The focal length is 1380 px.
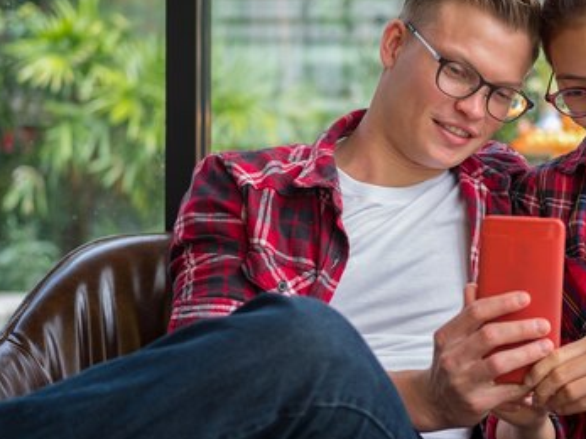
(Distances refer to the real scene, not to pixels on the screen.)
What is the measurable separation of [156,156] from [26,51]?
595 millimetres

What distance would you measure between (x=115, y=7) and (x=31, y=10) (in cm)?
24

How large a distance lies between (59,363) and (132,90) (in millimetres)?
1784

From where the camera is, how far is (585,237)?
205 centimetres

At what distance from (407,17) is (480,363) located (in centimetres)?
72

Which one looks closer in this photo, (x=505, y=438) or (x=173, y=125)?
(x=505, y=438)

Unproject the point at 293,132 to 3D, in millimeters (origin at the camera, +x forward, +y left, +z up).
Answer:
(4035, 0, 254)

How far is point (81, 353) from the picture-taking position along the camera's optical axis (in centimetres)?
226

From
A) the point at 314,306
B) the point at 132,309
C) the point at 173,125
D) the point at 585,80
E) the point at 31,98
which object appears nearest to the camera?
the point at 314,306

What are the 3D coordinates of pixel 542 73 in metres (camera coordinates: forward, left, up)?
(3.49, -0.63, 0.37)

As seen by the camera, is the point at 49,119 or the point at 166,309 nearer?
the point at 166,309

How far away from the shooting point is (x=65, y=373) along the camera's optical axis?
222 cm

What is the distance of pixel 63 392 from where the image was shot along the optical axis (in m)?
1.58

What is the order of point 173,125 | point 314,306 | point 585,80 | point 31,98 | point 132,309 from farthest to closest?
1. point 31,98
2. point 173,125
3. point 132,309
4. point 585,80
5. point 314,306

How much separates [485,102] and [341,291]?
0.36m

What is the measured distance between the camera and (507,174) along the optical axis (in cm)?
220

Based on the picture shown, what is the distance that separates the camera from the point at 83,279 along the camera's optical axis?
90.4 inches

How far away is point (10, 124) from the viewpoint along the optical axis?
3.96m

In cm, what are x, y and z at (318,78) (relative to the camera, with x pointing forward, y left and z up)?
(409, -8, 42)

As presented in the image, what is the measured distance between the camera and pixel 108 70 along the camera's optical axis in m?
3.99

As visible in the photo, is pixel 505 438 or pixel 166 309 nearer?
pixel 505 438

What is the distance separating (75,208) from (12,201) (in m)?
0.20

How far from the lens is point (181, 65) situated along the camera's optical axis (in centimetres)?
294
